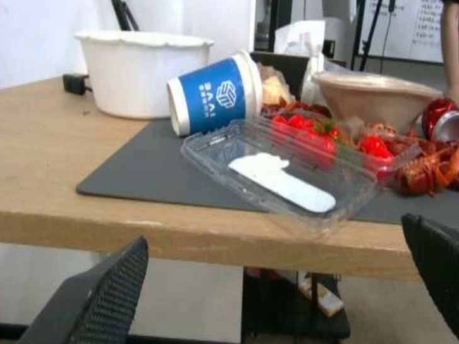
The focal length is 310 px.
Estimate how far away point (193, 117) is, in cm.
39.4
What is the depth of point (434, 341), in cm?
125.8
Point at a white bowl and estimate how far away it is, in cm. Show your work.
Position in the image: (374, 98)
Edge pixels: (321, 90), (423, 108)
Size in the image = √((423 - 321)² + (108 - 90)²) = 104 px
Real size ≈ 14.0 cm
Depth = focal length · real size / size in the image = 310 · 14.0 / 104 = 41.7 cm
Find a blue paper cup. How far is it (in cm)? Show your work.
Position in the image: (219, 93)
Edge pixels: (170, 108), (260, 79)
Size in the image = √((260 - 170)² + (108 - 79)²) = 95 px
Real size ≈ 12.3 cm
Depth = focal length · real size / size in the image = 310 · 12.3 / 95 = 40.1 cm
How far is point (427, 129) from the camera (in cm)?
44.0
